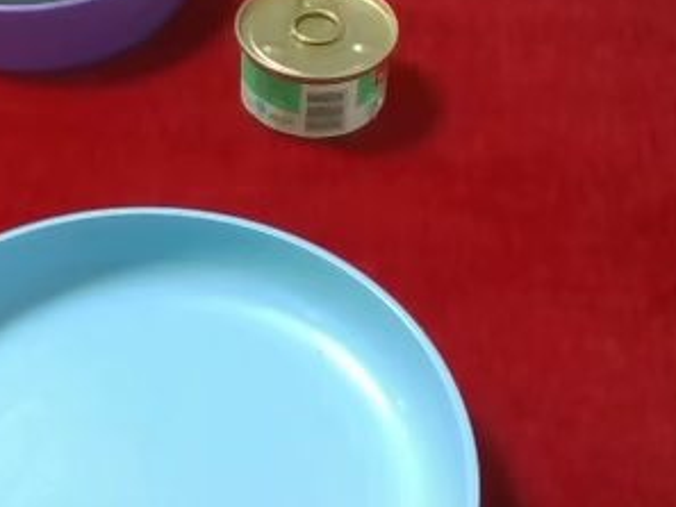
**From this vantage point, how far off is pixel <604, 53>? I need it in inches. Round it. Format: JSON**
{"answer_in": 24}

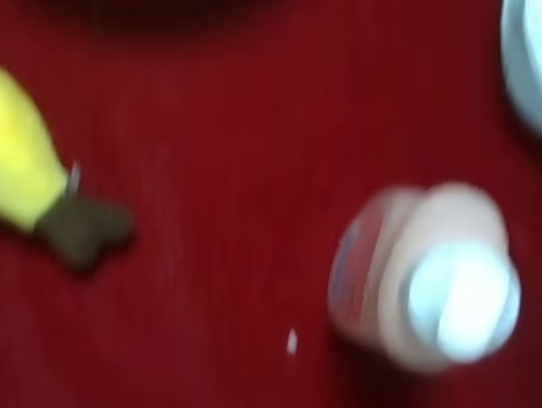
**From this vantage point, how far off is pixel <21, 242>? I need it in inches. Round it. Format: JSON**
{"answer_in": 13}

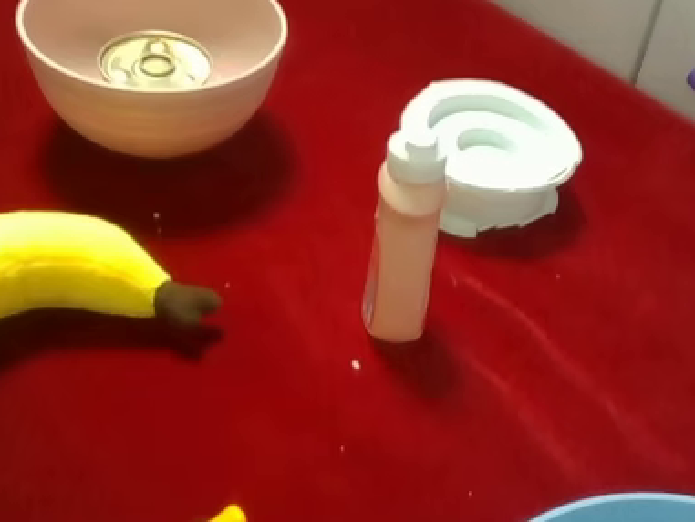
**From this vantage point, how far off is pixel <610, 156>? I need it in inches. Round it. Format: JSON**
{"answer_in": 27}

